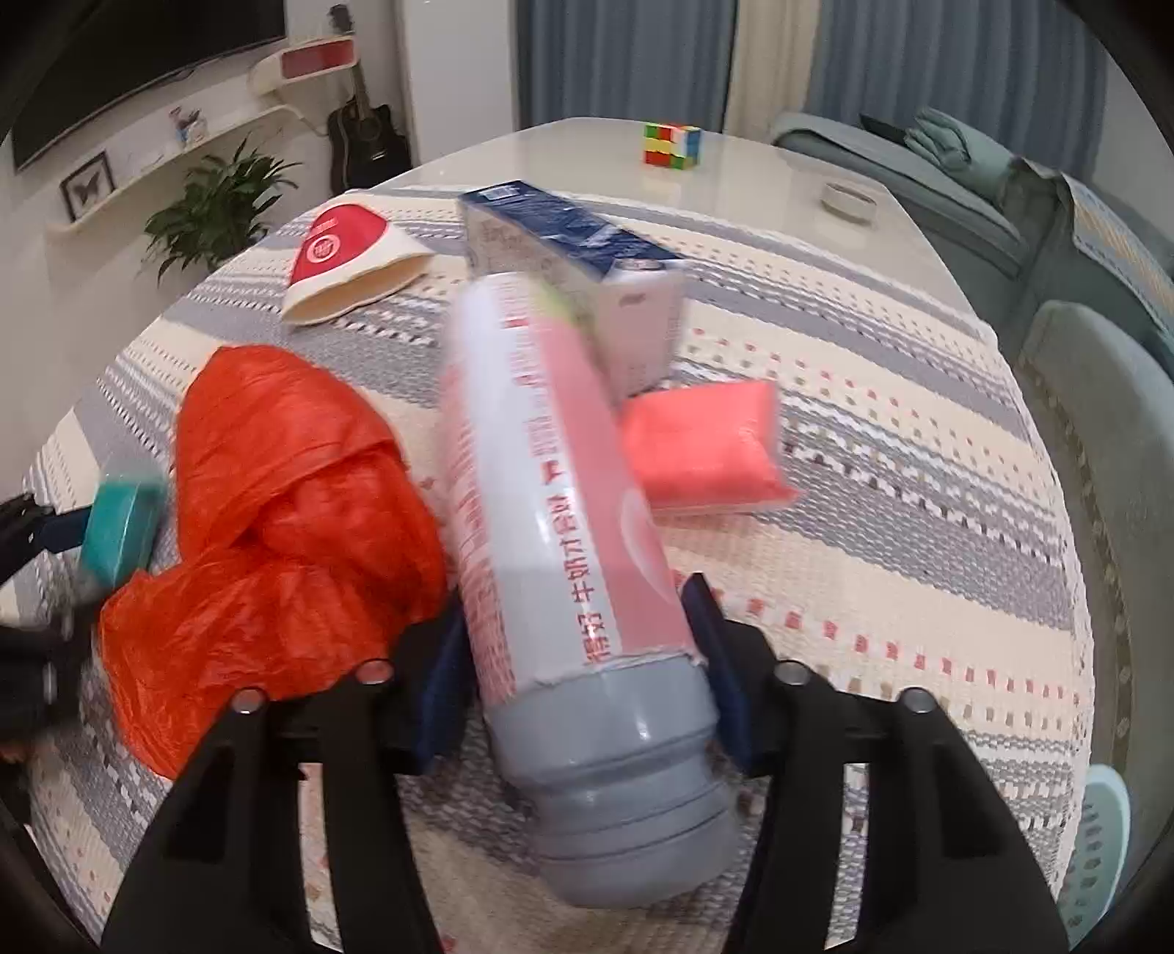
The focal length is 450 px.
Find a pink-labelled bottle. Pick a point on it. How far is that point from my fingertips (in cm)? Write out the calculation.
Where the fingertips would meet: at (589, 601), depth ≈ 12.9 cm
Pink-labelled bottle: at (601, 717), depth ≈ 6.6 cm
Forward = object depth - fingertip depth = 6.6 - 12.9 = -6.3 cm
Right of the fingertips ≈ 0.1 cm
Down from the fingertips ≈ 0.2 cm
Total distance = sqrt(forward^2 + right^2 + down^2) = sqrt((-6.3)^2 + 0.1^2 + 0.2^2) = 6.3 cm
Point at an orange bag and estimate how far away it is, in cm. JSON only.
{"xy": [312, 555], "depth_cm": 8.4}
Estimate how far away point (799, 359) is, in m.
0.20
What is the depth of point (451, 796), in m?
0.09
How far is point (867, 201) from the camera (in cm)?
39.0
